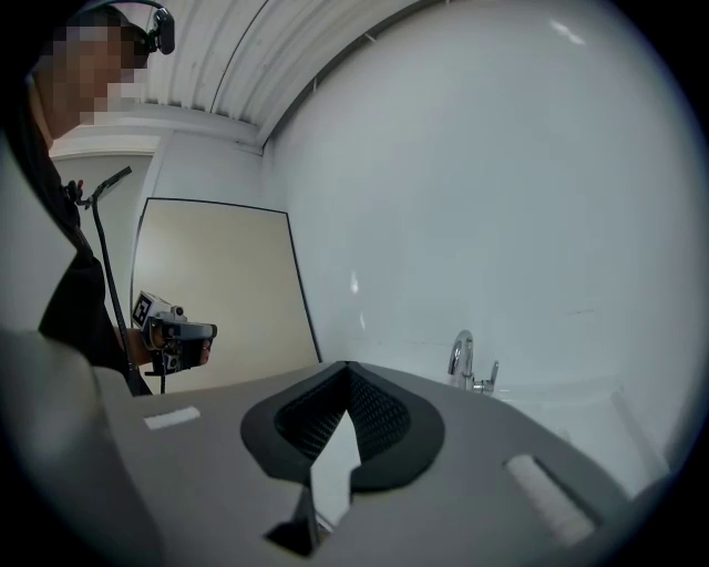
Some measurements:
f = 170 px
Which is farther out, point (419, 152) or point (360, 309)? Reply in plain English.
Point (360, 309) is the more distant one.

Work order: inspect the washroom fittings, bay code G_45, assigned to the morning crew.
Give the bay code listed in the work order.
G_45

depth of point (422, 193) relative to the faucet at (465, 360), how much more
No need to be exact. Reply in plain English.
Around 12 cm deeper.

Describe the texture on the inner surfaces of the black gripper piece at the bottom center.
It has a fine, raised, grid-like texture.

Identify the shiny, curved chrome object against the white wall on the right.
It is a faucet.

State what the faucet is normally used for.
It is used to turn a flow of water on and off.

